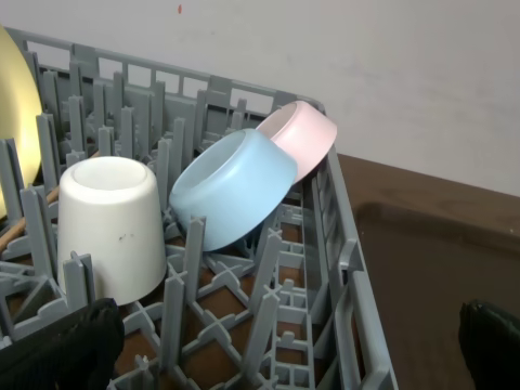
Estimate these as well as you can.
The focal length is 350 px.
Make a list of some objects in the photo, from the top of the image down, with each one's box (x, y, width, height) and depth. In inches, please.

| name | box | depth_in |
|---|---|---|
| pink bowl | [257, 101, 80, 81] | 13.8 |
| light blue bowl | [169, 129, 128, 121] | 10.6 |
| white cup | [57, 157, 109, 147] | 8.6 |

